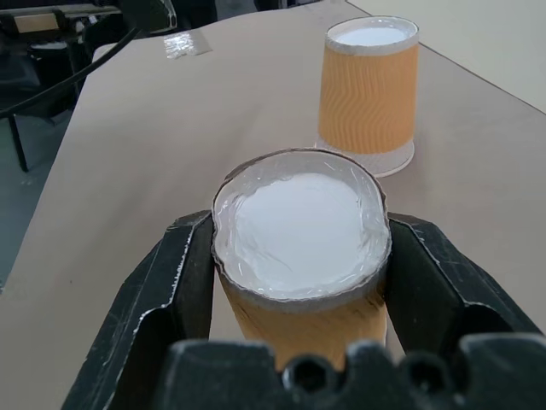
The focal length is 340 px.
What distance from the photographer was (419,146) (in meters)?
0.25

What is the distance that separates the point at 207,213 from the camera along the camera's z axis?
10.1 centimetres

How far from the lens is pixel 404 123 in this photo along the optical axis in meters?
0.21

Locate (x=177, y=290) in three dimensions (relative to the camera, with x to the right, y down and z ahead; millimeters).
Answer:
(-17, 17, 63)

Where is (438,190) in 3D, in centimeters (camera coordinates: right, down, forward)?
(10.7, -0.7, 21.3)

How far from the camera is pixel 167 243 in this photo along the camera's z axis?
7.8 cm

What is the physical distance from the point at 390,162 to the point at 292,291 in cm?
16.7

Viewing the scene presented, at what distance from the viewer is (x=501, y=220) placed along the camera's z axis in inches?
7.51

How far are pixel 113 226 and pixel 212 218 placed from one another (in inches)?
6.05

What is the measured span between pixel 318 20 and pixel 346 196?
50.0cm

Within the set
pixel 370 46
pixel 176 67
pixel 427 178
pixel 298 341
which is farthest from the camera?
pixel 176 67

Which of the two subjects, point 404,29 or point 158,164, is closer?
point 404,29

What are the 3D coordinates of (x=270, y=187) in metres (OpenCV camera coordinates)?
(0.000, -0.004, 0.106)

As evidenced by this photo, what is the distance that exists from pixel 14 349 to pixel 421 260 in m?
0.20

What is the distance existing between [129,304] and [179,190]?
0.19 m

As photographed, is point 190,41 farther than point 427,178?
Yes

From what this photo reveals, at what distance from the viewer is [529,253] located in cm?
17.4

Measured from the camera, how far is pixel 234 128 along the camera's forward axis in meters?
0.30

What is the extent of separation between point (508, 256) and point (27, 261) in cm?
27.9

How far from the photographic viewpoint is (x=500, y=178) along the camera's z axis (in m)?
0.21

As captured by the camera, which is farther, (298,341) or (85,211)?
(85,211)

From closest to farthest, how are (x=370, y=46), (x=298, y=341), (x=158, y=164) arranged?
(x=298, y=341), (x=370, y=46), (x=158, y=164)

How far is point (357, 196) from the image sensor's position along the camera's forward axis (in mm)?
97
